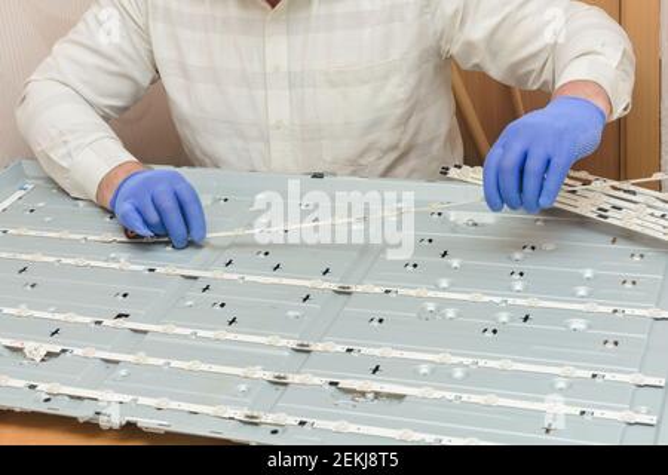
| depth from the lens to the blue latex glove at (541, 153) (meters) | 1.7 |
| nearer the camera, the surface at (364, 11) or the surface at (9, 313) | surface at (9, 313) |
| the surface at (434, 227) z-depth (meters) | 1.8 |
